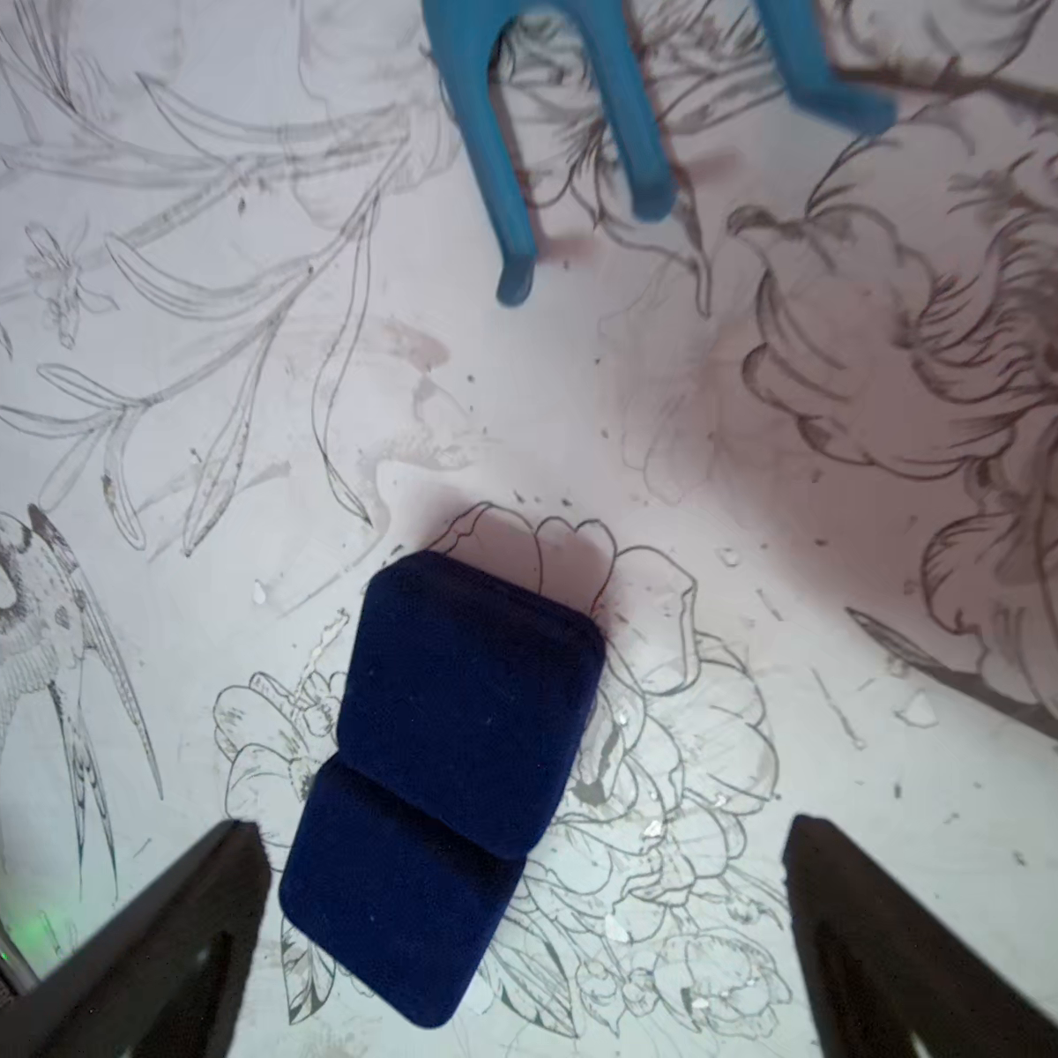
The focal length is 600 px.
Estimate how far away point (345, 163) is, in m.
0.151
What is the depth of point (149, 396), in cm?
18.9
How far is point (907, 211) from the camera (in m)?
0.113
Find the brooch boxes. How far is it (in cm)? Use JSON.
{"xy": [469, 706], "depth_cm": 13.4}
